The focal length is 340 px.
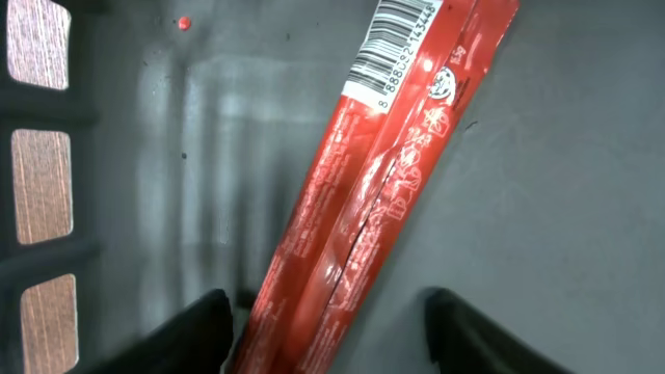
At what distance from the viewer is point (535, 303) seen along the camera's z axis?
3.91 inches

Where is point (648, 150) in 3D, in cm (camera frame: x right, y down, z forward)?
(8.8, -1.0, 9.3)

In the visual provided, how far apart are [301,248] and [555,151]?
7.6 centimetres

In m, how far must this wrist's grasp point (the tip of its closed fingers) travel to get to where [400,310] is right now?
0.022

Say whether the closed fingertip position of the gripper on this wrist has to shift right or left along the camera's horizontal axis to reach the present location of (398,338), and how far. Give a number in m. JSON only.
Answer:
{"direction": "right", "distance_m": 0.021}

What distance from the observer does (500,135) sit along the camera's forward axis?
95 mm

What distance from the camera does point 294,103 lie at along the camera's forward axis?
0.098 meters

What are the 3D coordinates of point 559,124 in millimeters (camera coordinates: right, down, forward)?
(63, -18, 93)

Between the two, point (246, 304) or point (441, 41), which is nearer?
point (441, 41)

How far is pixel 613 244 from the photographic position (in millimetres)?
96

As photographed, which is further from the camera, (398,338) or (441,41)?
(398,338)

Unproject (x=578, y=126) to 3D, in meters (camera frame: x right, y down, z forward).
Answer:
(0.068, -0.017, 0.093)

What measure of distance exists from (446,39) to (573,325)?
90 millimetres

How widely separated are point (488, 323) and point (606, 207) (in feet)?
0.182

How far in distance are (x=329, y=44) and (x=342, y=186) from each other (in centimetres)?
4.3

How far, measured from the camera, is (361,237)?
0.274 ft

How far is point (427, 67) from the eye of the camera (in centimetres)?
8.0

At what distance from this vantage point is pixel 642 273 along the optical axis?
96 millimetres

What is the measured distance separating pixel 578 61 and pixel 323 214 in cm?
8.1

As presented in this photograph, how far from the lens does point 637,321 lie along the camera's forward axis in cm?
9.7

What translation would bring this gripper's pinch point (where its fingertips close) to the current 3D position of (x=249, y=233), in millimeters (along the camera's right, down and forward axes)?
(-25, -20, 7)

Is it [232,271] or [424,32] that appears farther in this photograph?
[232,271]

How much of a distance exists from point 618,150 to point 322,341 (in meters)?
0.097

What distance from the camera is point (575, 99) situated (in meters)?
0.092
